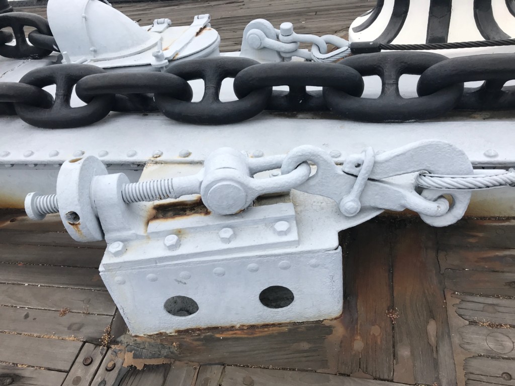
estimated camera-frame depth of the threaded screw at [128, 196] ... 109 centimeters
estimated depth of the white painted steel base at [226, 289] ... 113 centimeters
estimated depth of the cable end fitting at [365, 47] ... 160 centimeters
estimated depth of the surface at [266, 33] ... 174 centimeters
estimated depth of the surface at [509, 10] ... 159 centimeters
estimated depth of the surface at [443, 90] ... 125 centimeters
